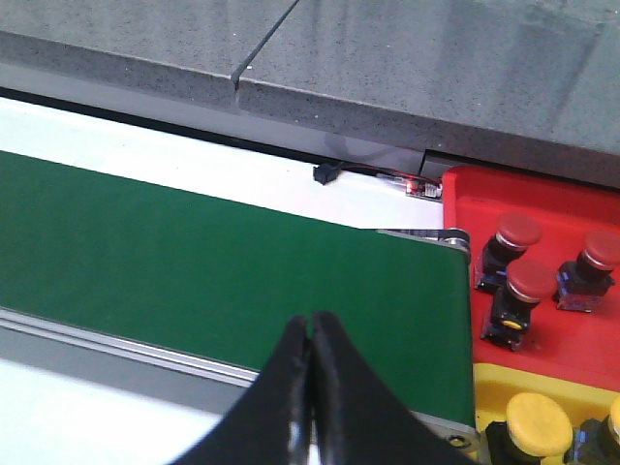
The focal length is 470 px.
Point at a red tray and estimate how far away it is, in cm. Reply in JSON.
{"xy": [573, 346], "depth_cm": 41.4}
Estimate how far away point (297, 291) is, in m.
0.349
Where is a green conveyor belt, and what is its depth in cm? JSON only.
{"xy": [167, 266], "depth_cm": 35.4}
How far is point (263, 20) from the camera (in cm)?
64.5
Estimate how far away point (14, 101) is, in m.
0.619
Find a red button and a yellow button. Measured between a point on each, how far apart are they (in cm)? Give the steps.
Red button: at (517, 228), depth ≈ 40.8 cm
Yellow button: at (539, 425), depth ≈ 28.0 cm
Offset across the image ≈ 12.2 cm
Depth offset = 40.8 − 28.0 = 12.8 cm
Straight-line distance = √(offset across the image² + depth offset²) = √(12.2² + 12.8²) = 17.7 cm
